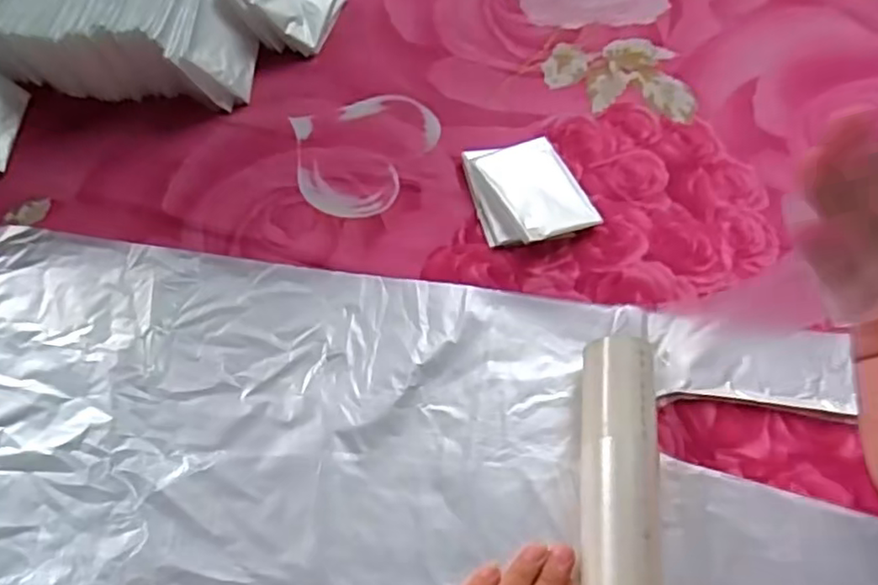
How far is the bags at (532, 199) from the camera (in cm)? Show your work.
Edge pixels: (480, 226), (587, 194)
Real size ≈ 8.0 cm
Apparent size = √((587 - 480)² + (226 - 194)²) = 112 px
Focal length ≈ 630 px
Depth = focal length × real size / apparent size = 630 × 8.0 / 112 = 45.0 cm
